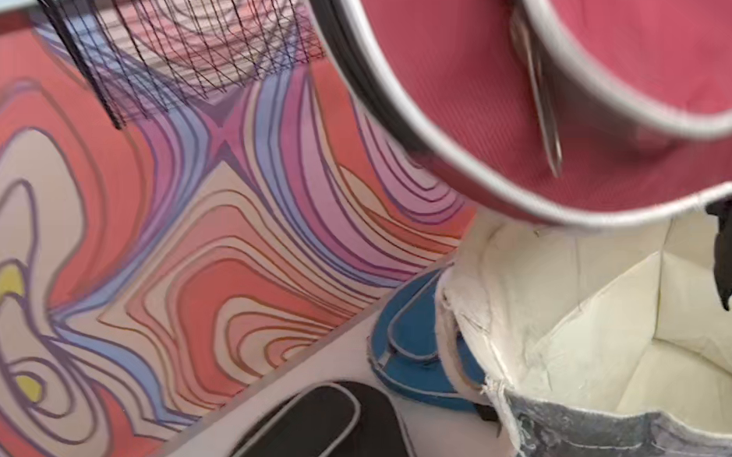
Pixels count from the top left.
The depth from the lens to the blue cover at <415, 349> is 61.8 centimetres.
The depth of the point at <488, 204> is 12.6 centimetres.
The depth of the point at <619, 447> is 22.2 centimetres.
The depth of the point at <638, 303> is 48.9 centimetres.
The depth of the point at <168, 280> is 65.1 centimetres.
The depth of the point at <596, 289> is 44.3 centimetres.
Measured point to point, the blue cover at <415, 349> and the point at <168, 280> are 27.4 centimetres apart.
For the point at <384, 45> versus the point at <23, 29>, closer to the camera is the point at <384, 45>.
